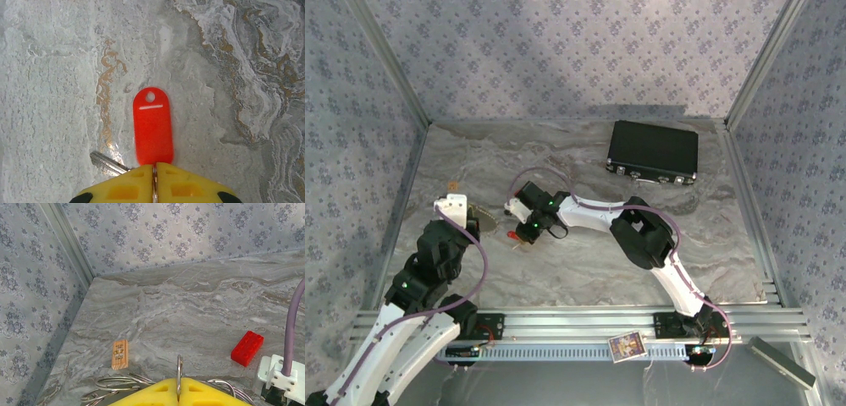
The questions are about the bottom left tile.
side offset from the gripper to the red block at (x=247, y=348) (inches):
4.9 to the right
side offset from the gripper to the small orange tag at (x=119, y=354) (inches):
4.4 to the left
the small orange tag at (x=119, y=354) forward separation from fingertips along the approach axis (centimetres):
26.9
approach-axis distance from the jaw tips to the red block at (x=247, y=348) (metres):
0.240
